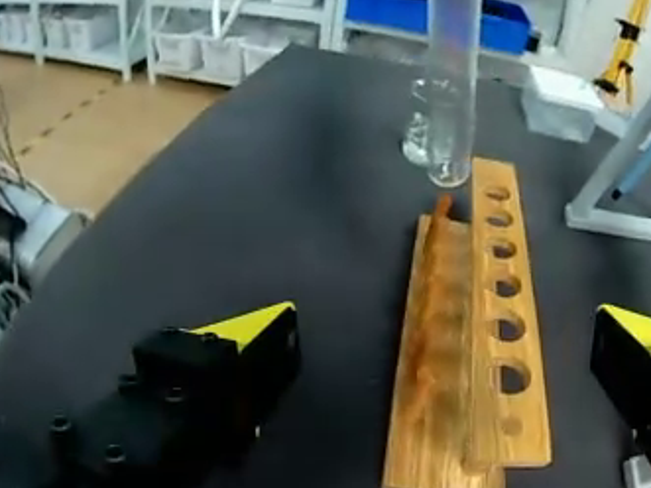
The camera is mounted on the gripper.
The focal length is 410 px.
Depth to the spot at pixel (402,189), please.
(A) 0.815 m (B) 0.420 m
B

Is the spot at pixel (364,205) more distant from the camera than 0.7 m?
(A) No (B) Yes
A

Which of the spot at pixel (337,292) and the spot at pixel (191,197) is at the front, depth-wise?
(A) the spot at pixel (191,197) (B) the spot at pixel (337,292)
B

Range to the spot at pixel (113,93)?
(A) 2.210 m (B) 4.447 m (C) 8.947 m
A

